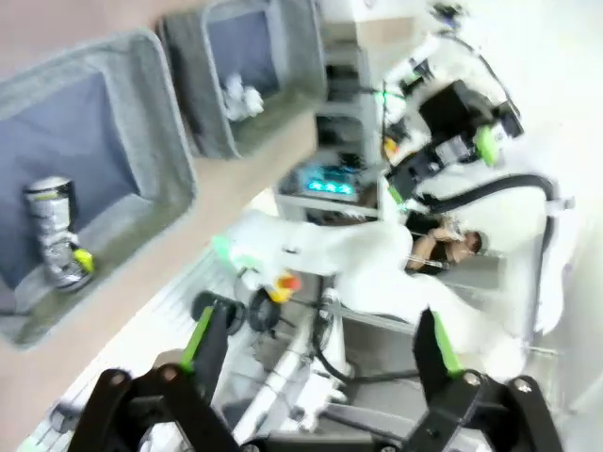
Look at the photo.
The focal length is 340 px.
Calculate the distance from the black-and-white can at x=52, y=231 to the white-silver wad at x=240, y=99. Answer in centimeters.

33.4 cm

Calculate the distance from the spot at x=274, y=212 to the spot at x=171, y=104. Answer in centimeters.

200.4 cm

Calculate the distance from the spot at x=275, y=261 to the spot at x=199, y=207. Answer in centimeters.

30.6 cm

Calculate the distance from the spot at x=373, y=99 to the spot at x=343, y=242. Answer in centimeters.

109.9 cm

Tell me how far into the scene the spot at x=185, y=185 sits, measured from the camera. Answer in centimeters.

39.1 cm

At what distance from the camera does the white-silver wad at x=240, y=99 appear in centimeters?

48.8 cm

